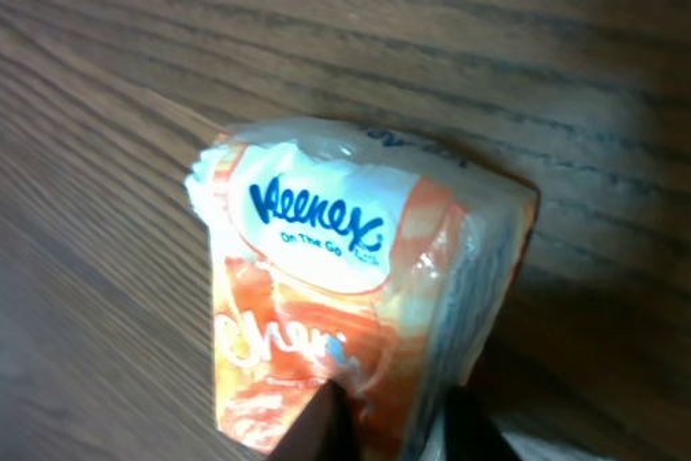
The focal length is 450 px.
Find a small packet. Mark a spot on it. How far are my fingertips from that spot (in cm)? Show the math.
Where the fingertips would meet: at (407, 407), depth ≈ 9.5 cm
Small packet: at (367, 231), depth ≈ 7.3 cm
Forward = object depth - fingertip depth = 7.3 - 9.5 = -2.2 cm
Right of the fingertips ≈ -0.6 cm
Down from the fingertips ≈ -3.7 cm
Distance = sqrt(forward^2 + right^2 + down^2) = sqrt((-2.2)^2 + (-0.6)^2 + (-3.7)^2) = 4.3 cm
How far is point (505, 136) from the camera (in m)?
0.08
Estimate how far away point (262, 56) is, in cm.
10.0
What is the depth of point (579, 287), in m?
0.08
